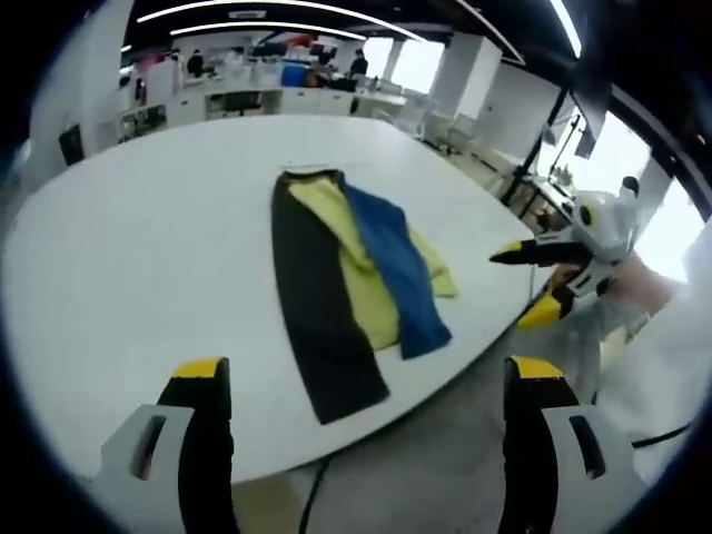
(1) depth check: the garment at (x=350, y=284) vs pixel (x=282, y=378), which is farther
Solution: The garment at (x=350, y=284)
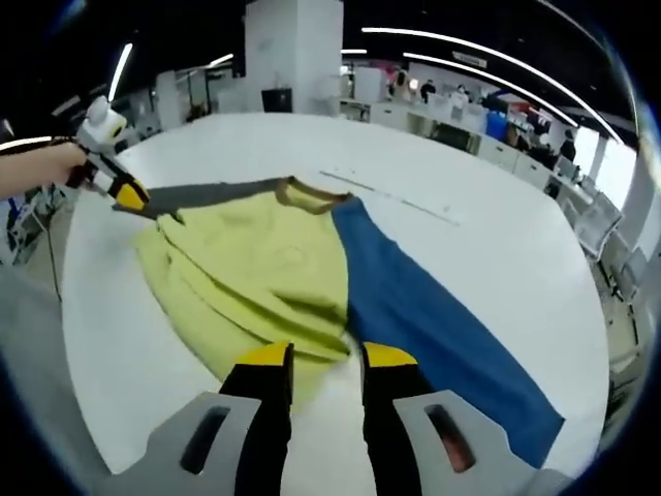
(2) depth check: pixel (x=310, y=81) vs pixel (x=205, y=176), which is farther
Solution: Pixel (x=310, y=81)
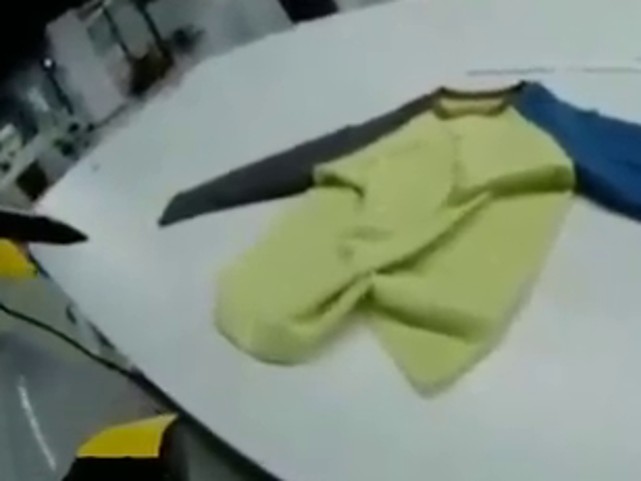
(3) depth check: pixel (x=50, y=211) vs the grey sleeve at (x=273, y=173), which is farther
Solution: Pixel (x=50, y=211)
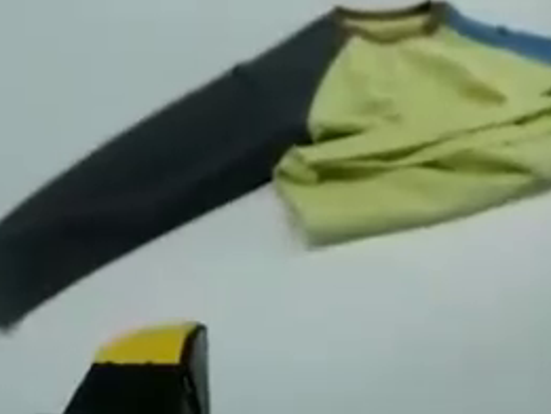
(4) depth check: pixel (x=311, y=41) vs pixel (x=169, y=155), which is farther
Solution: Pixel (x=311, y=41)
